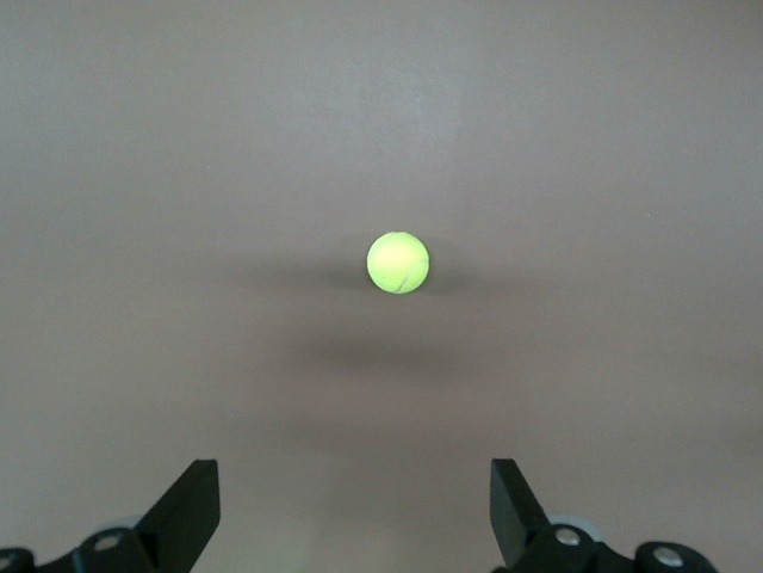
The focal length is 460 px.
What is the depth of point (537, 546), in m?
0.104
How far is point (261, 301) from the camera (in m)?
0.538
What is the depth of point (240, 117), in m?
0.491
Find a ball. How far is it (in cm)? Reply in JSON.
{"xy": [396, 262], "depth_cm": 47.5}
